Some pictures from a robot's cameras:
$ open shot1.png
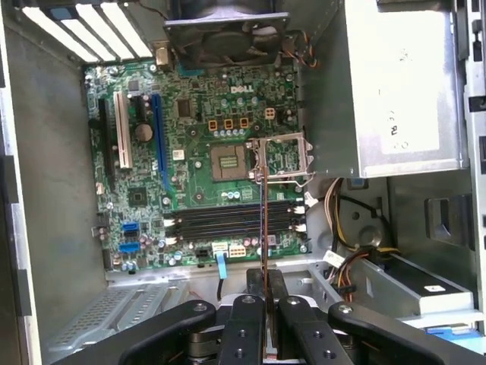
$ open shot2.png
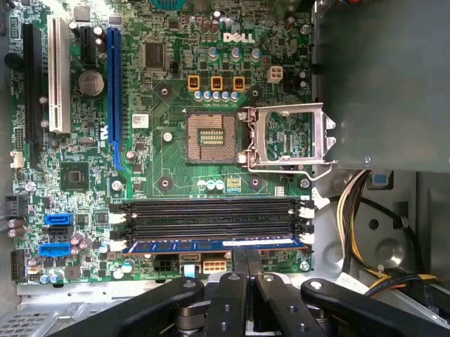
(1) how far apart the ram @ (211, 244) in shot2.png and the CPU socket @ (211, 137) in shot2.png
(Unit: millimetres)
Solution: roughly 86mm
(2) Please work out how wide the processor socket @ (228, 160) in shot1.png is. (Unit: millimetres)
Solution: roughly 40mm
